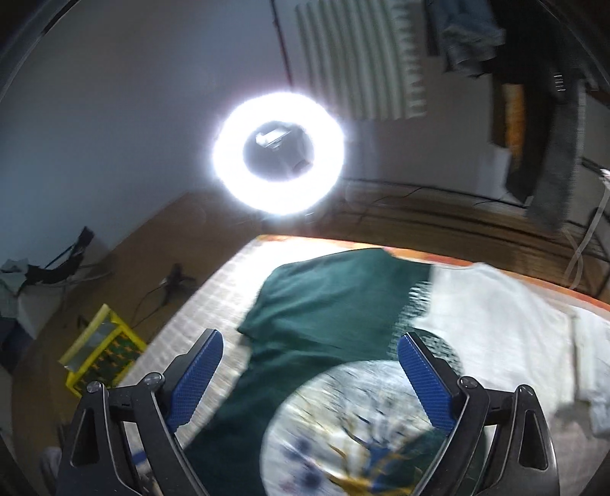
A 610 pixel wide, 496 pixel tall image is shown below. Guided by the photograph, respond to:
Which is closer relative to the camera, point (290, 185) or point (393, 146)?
point (290, 185)

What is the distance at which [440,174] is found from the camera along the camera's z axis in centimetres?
113.2

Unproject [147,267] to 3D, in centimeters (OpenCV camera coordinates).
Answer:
(-100.6, 1.7, 123.3)

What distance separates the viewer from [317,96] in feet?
2.295

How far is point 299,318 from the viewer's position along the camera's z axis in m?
0.384

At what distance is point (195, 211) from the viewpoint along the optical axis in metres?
1.729

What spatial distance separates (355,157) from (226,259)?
0.974 meters

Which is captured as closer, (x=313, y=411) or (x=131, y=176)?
(x=313, y=411)

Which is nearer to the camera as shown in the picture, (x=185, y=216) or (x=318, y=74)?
(x=318, y=74)

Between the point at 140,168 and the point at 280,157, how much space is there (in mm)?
2070

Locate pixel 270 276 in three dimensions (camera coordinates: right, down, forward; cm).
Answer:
(-7.8, 2.4, 48.9)

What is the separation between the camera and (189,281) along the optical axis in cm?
103.7

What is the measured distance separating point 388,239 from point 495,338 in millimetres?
781

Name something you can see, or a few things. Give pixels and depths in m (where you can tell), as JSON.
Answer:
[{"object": "lit ring light", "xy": [280, 153]}, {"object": "white garment", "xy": [503, 317], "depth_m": 0.282}, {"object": "yellow-framed box", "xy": [103, 355]}]

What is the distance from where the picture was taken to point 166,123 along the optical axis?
1.665 metres

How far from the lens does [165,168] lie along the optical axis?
6.174 ft

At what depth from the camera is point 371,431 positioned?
224 mm

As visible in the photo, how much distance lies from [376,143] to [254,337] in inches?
50.52
